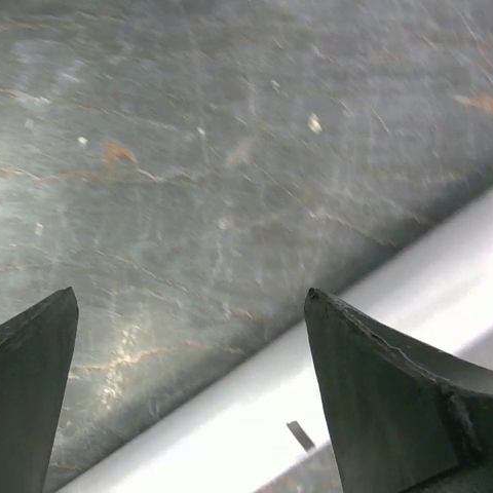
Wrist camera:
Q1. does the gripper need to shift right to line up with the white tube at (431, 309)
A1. yes

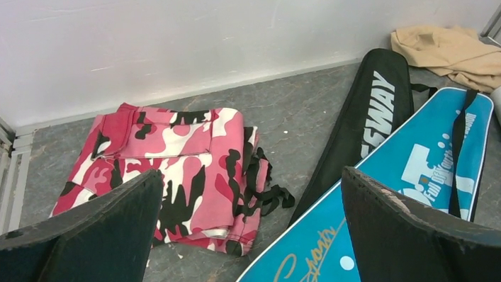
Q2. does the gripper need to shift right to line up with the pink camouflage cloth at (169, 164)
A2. no

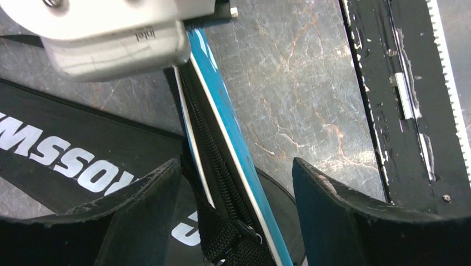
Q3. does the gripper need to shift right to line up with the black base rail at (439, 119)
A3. yes

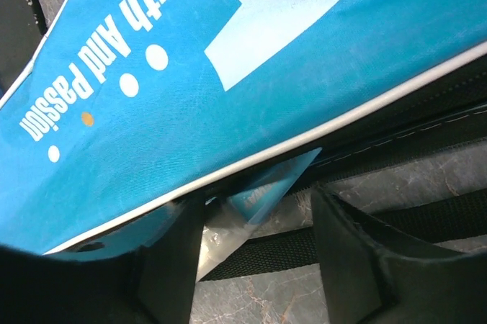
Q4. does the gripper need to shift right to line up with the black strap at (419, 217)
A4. yes

